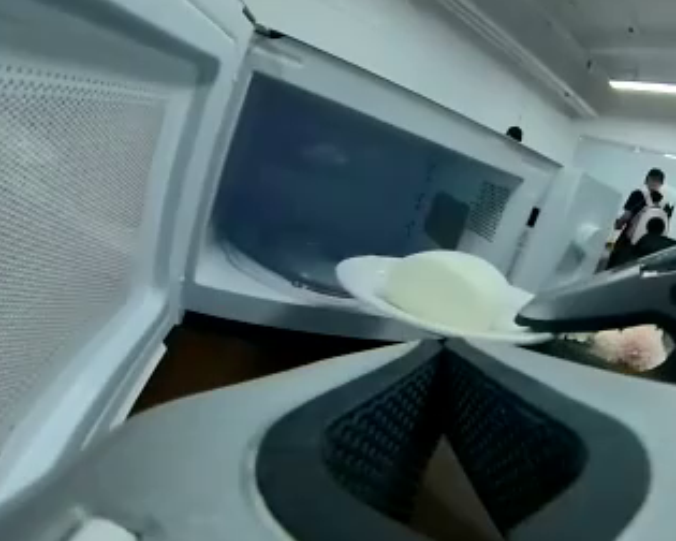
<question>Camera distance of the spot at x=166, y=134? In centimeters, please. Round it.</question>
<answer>18 centimetres.</answer>
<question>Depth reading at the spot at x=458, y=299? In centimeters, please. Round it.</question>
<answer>19 centimetres.</answer>
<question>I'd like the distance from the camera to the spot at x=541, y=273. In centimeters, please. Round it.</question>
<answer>31 centimetres.</answer>
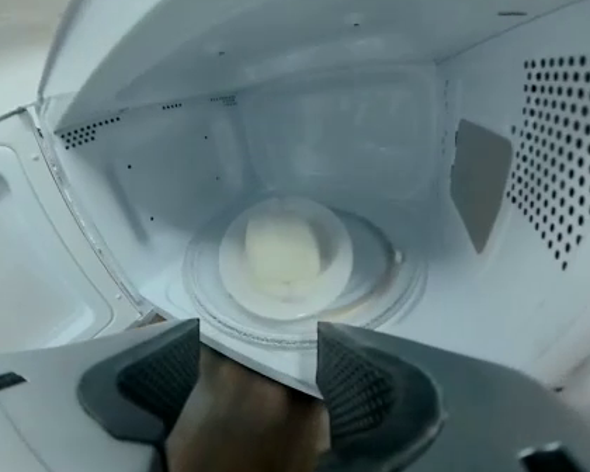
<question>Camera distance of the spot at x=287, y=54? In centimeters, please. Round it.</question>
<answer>19 centimetres.</answer>
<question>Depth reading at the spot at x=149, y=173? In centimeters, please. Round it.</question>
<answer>19 centimetres.</answer>
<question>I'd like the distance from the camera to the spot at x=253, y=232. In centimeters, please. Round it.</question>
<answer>18 centimetres.</answer>
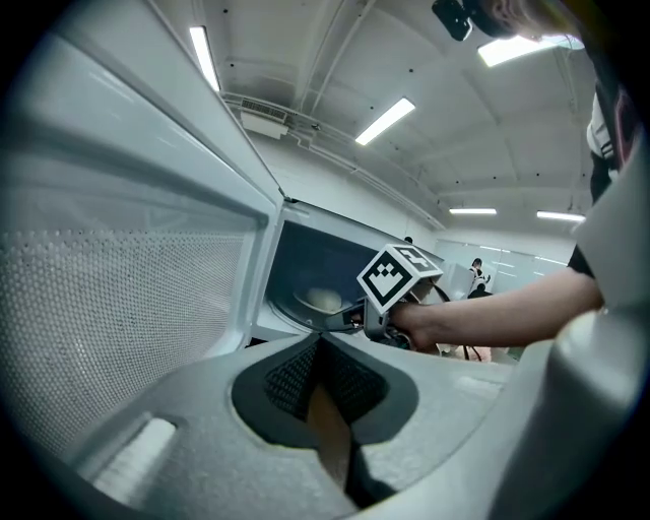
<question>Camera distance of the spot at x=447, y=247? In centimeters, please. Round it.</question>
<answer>417 centimetres.</answer>
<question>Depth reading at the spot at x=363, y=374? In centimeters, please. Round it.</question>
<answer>6 centimetres.</answer>
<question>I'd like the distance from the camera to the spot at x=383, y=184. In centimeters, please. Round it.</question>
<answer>346 centimetres.</answer>
